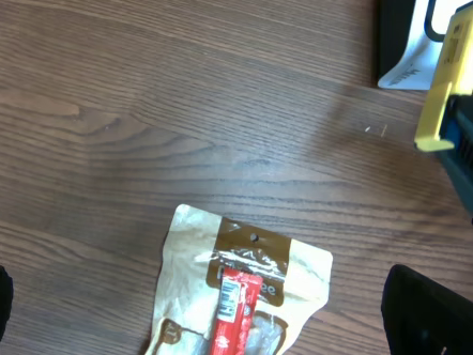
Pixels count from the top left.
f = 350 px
Operator: What movement along the gripper's own three axes takes its tips to the yellow highlighter at (460, 57)?
[A] 170 mm right, 37 mm down, 155 mm forward
[B] 170 mm left, 37 mm down, 155 mm forward
[C] 170 mm left, 37 mm up, 155 mm forward
[D] 170 mm right, 37 mm up, 155 mm forward
Robot: D
Operator: Is the snack bag at (213, 243) at a distance of less than 400 mm from the tips of the gripper fingers?
[A] Yes
[B] No
Robot: A
